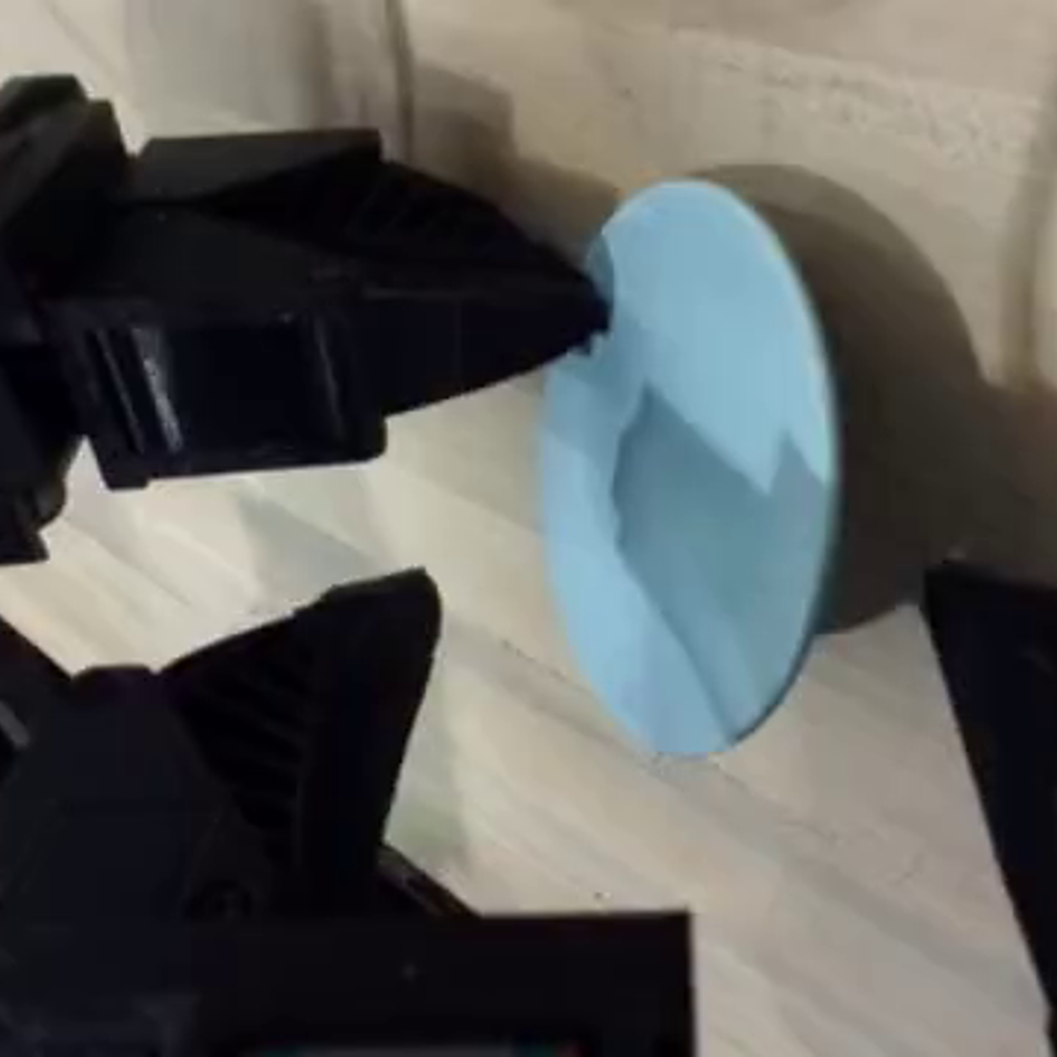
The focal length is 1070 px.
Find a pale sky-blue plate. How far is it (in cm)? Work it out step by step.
Pixel: (691, 415)
Opposite edges: (689, 183), (689, 753)
Size in the image = 753 - 183 = 570 px
Physical size ≈ 11.0 cm
Distance from the camera = focal length × physical size / size in the image = 1070 × 11.0 / 570 = 20.6 cm
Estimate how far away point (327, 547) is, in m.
0.377
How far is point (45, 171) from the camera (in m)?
0.192
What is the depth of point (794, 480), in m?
0.181
